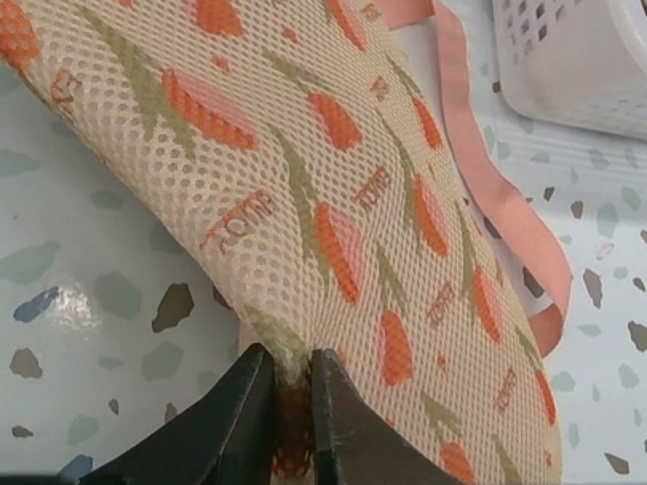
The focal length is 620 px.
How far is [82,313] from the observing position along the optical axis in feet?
0.703

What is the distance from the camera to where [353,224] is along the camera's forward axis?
0.188 m

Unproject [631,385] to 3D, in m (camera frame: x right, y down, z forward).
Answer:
(0.160, 0.074, 0.319)

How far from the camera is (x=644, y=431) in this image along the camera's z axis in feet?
1.036

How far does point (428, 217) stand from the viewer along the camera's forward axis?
0.739ft

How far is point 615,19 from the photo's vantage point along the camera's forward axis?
8.30 inches

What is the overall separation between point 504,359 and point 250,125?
0.133 meters

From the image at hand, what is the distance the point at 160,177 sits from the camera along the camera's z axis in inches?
5.76

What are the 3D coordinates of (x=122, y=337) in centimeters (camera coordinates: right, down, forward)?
(-7.1, 3.3, 21.8)

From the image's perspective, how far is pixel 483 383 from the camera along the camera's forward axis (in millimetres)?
222

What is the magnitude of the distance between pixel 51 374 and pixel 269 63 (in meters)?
0.124

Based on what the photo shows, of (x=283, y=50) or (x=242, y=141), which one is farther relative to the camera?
(x=283, y=50)

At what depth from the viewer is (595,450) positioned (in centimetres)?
29.9

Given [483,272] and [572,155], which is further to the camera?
[572,155]

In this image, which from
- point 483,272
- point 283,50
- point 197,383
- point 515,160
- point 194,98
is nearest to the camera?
point 194,98

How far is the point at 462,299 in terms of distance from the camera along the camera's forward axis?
0.228m

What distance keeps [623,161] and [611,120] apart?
0.058m

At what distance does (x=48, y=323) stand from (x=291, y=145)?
10.5 cm

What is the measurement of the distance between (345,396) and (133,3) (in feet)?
0.396

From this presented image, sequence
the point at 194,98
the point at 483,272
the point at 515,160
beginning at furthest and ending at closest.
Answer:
the point at 515,160
the point at 483,272
the point at 194,98

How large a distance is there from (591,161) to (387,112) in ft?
0.540

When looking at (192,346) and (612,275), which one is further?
(612,275)

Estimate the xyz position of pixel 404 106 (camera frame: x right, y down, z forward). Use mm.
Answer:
(32, -54, 247)
